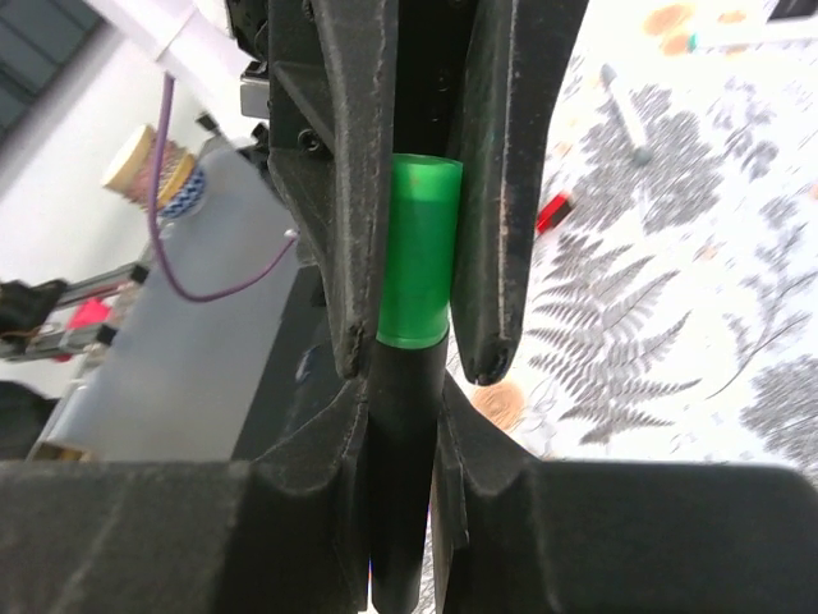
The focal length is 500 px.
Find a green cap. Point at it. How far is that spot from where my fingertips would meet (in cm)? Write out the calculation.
Where the fingertips would meet: at (404, 377), depth ≈ 14.9 cm
Green cap: at (424, 204), depth ≈ 8.3 cm
Ahead = object depth - fingertip depth = 8.3 - 14.9 = -6.6 cm
Right of the fingertips ≈ 0.4 cm
Down from the fingertips ≈ -3.7 cm
Total distance = √(ahead² + right² + down²) = √((-6.6)² + 0.4² + (-3.7)²) = 7.6 cm
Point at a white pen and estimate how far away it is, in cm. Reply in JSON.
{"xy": [620, 95], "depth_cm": 40.3}
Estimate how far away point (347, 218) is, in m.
0.08
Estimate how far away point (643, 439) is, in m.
0.27
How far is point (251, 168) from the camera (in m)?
0.77
